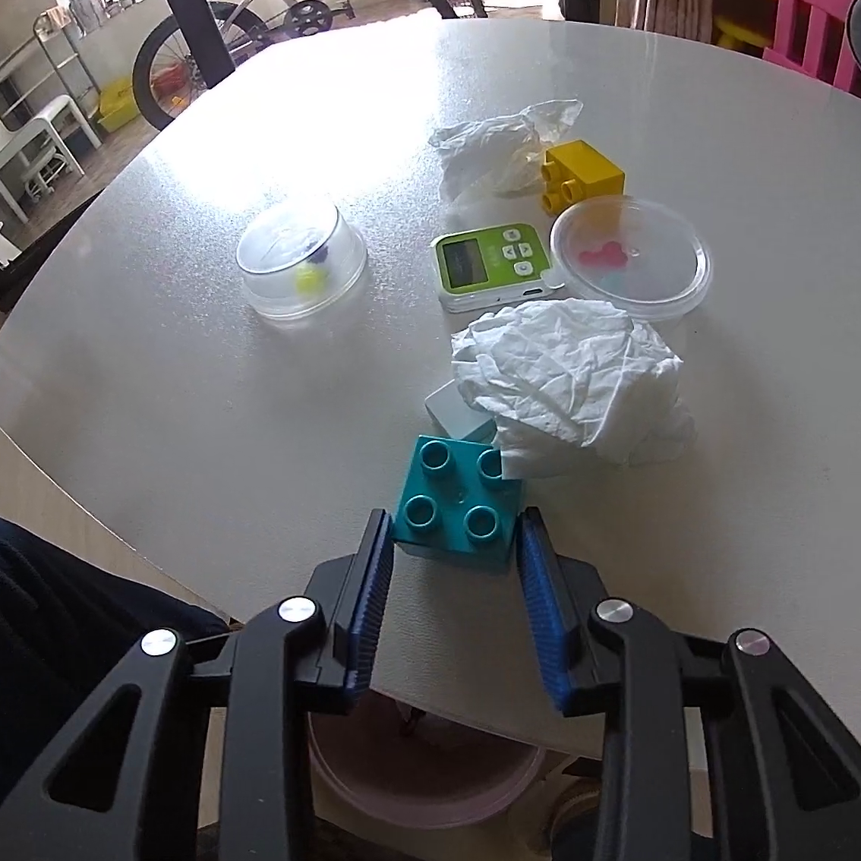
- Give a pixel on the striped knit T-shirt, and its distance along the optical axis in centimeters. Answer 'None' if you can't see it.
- None
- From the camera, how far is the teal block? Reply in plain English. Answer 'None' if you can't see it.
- The camera is 11.9 centimetres from the teal block.
